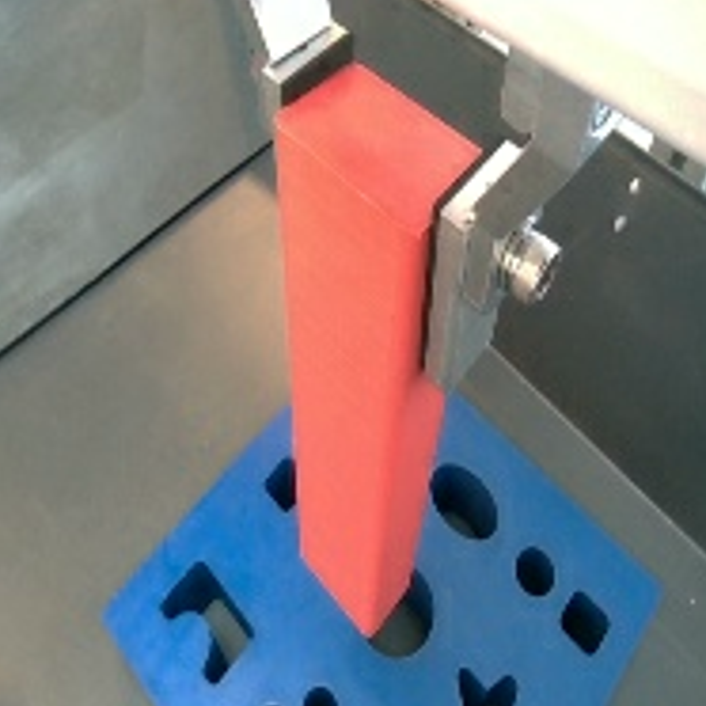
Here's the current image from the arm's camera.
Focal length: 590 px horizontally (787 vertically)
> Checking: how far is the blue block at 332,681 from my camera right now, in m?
The blue block at 332,681 sits about 0.308m away.
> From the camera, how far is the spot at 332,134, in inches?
I'd estimate 4.8in.
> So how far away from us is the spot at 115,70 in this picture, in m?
The spot at 115,70 sits about 0.523m away.
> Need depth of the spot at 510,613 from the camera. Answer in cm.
Looks like 32.4cm.
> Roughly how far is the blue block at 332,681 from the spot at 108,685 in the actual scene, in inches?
Roughly 6.0in.
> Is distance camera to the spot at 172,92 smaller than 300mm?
no
